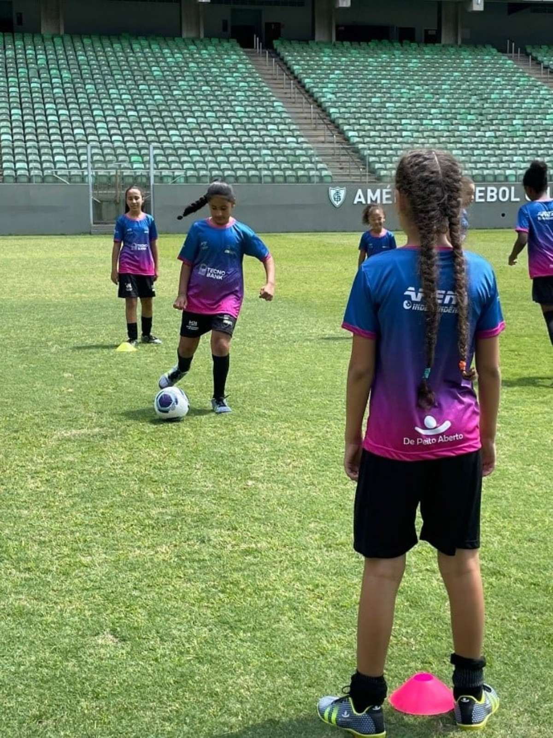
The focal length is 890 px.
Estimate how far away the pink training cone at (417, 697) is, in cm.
306.2
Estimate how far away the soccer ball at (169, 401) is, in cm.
692.6
